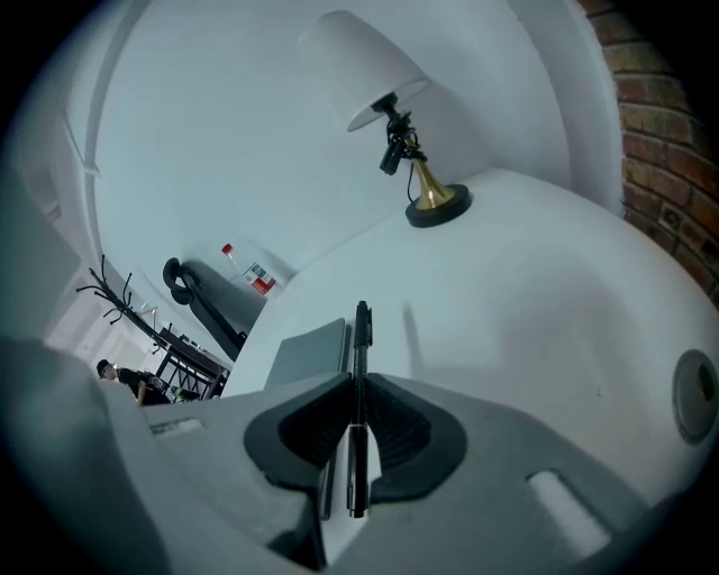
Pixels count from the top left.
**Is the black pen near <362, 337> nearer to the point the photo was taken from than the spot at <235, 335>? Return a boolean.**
true

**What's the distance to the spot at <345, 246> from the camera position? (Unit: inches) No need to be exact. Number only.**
18

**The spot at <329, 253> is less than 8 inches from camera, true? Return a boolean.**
false

